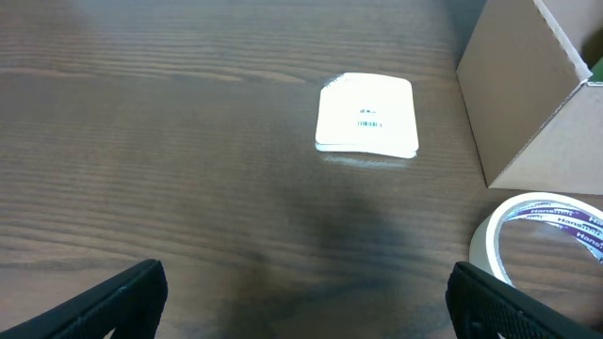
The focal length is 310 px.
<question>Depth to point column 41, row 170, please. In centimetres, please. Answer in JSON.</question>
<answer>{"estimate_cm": 24.4}</answer>
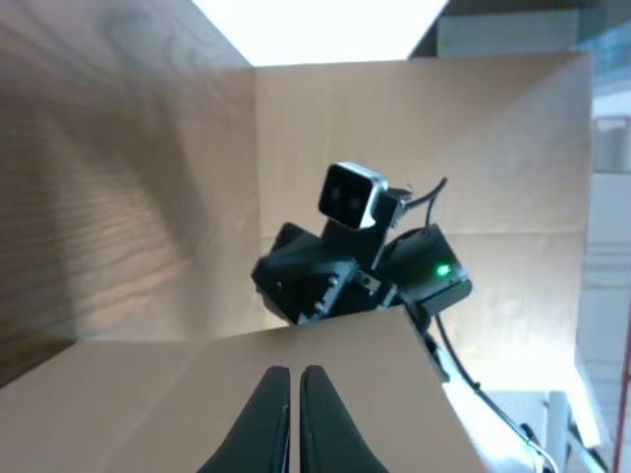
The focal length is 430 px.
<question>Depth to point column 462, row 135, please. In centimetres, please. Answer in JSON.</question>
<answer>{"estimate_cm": 101.4}</answer>
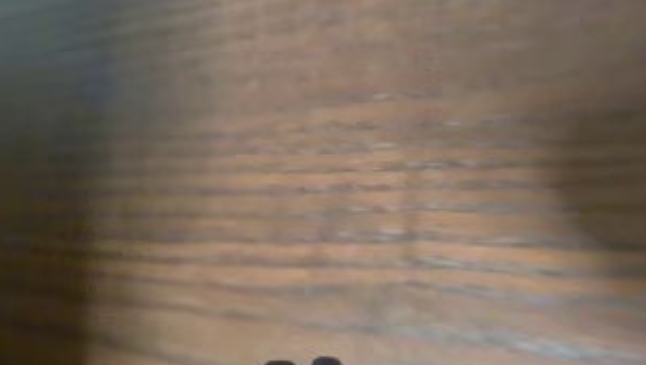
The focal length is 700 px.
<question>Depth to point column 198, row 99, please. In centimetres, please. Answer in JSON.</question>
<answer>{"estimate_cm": 21.6}</answer>
